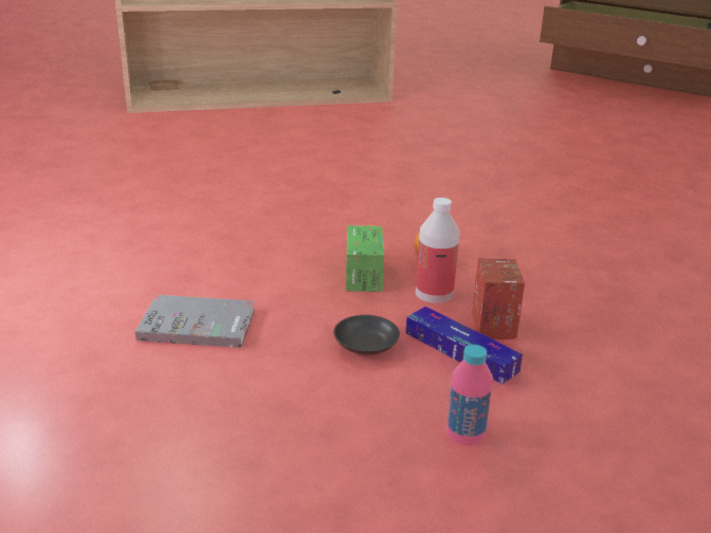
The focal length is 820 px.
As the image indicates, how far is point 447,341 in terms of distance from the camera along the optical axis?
1.314 metres

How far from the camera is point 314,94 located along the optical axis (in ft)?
8.226

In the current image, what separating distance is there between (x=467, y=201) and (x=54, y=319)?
3.051 feet

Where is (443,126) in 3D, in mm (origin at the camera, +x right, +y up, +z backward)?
(251, 398, -2328)

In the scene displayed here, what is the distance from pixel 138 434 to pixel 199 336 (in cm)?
22.6

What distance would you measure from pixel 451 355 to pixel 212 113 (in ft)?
4.329

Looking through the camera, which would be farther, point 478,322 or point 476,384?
point 478,322

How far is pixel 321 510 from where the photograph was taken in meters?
1.023

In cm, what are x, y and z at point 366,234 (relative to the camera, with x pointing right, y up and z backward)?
(2.1, 6.0, -153.4)

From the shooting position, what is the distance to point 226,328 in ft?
4.415

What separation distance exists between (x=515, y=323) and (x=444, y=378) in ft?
0.563

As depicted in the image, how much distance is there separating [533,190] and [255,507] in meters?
1.165

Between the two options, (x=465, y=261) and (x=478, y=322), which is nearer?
(x=478, y=322)

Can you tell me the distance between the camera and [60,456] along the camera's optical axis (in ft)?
3.600

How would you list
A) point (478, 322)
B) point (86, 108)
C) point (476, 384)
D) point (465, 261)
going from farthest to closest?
point (86, 108) → point (465, 261) → point (478, 322) → point (476, 384)

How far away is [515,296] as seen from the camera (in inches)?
52.45

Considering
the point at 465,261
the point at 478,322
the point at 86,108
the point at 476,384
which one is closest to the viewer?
the point at 476,384

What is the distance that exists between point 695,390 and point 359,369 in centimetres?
52.2

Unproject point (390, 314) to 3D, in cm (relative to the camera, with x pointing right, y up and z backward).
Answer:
(6.2, -8.4, -143.2)

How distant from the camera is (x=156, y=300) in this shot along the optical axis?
4.643 feet

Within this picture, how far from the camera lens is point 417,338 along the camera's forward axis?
4.471ft

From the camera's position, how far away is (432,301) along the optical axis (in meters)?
1.470
